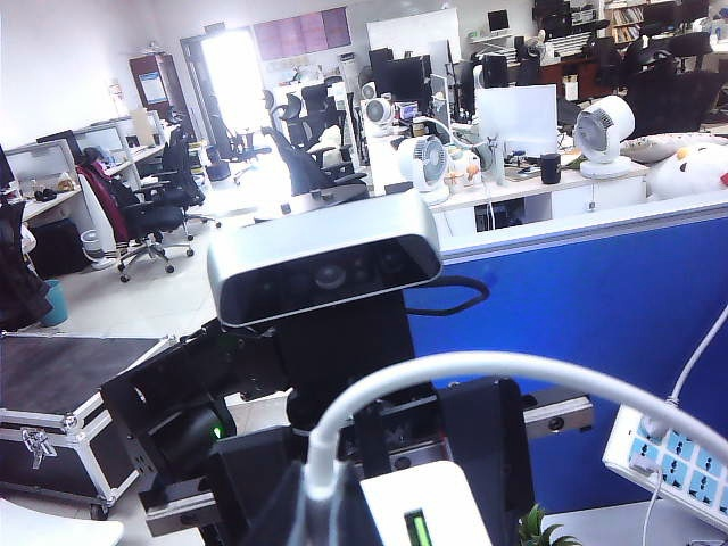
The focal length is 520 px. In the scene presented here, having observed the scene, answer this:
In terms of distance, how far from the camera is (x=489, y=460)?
184 millimetres

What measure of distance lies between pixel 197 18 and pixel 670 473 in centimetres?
511.3

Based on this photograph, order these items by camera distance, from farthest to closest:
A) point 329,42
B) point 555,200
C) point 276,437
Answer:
point 329,42 → point 555,200 → point 276,437

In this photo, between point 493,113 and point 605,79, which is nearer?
point 493,113

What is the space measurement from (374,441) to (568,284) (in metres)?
0.507

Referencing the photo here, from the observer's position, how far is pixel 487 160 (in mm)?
2431

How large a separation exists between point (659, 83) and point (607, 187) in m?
1.303

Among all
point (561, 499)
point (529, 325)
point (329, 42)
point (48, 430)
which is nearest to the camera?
point (529, 325)

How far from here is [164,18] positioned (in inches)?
182.90

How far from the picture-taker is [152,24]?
466.2 centimetres

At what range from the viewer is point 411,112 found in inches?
140.48

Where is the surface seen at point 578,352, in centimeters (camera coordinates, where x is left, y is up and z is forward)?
(-26.7, -10.4, 66.6)

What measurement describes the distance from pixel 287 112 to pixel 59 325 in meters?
2.126

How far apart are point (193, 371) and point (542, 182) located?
2013 mm

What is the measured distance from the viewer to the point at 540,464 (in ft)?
2.426

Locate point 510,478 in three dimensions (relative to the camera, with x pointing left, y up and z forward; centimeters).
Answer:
(-5.1, -7.6, 19.0)

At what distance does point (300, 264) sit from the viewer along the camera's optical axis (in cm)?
16.5

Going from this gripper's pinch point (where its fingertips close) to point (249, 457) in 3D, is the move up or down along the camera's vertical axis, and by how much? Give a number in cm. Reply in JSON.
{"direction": "down", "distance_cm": 3.0}

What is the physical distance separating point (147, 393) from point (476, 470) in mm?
373

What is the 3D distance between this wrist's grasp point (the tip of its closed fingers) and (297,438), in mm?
103

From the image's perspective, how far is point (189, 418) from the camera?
0.489 meters

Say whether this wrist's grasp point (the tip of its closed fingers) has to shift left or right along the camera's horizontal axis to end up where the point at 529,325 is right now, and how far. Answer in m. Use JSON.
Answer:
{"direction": "right", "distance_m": 0.208}

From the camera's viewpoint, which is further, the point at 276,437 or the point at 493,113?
the point at 493,113

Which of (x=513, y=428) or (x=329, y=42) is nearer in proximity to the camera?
(x=513, y=428)

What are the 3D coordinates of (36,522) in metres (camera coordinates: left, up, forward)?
(1.047, -0.789, 1.618)

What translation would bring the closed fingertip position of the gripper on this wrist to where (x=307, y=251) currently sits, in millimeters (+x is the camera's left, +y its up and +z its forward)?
(11, 43, 68)

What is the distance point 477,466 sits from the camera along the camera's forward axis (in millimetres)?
184
